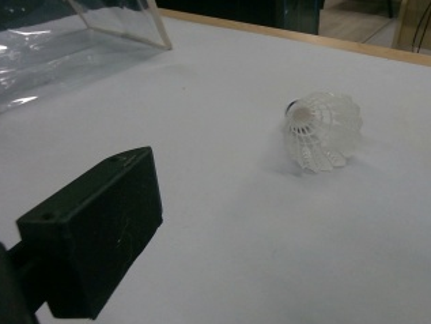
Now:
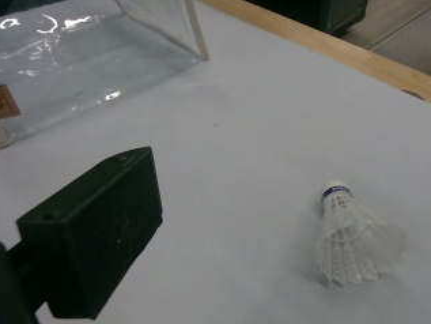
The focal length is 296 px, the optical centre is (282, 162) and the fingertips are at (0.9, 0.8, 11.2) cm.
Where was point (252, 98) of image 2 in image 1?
[216, 68]
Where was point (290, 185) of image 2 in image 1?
[256, 117]
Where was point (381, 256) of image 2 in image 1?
[346, 145]
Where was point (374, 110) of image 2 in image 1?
[327, 65]
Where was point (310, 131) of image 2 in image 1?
[271, 83]
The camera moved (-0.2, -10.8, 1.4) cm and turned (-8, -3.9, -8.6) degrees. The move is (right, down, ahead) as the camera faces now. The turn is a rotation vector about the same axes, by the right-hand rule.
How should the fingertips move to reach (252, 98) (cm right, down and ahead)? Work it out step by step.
Match in image 1: (216, 68)
Lens distortion: small
Corrected for the turn = (216, 68) rotated by (8, 3.9, 8.6) degrees = (252, 14)
Parallax in y = 14 − 98 = -84 px
Pixels from centre = 14 − 162 = -148 px
Depth = (focal length × move down − pixels from centre × move ahead) / parallax = (296 × (-10.8) − (-148) × 1.4) / (-84) = (-3196.8 − (-207.2)) / (-84) = -2989.6 / (-84) = 35.6 cm
Right of the camera = (x − centre x) × depth / focal length = (252 − 282) × 35.6 / 296 = -3.6 cm
Down from the camera = (y − centre y) × depth / focal length = (98 − 162) × 35.6 / 296 = -7.7 cm
From the fingertips = (right, down, depth) − fingertips = (-3.6, -7.7, 35.6) − (0.9, 0.8, 11.2) = (-4.5, -8.5, 24.4) cm
Between the fingers? no
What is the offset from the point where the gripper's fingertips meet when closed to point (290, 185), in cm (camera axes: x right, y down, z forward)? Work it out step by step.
Match in image 1: (256, 117)
Lens distortion: small
Corrected for the turn = (256, 117) rotated by (8, 3.9, 8.6) degrees = (286, 72)
Parallax in y = 72 − 185 = -113 px
Pixels from centre = 72 − 162 = -90 px
Depth = (focal length × move down − pixels from centre × move ahead) / parallax = (296 × (-10.8) − (-90) × 1.4) / (-113) = (-3196.8 − (-126)) / (-113) = -3070.8 / (-113) = 27.2 cm
Right of the camera = (x − centre x) × depth / focal length = (290 − 282) × 27.2 / 296 = 0.7 cm
Down from the camera = (y − centre y) × depth / focal length = (185 − 162) × 27.2 / 296 = 2.1 cm
From the fingertips = (right, down, depth) − fingertips = (0.7, 2.1, 27.2) − (0.9, 0.8, 11.2) = (-0.2, 1.3, 16.0) cm
Between the fingers? no
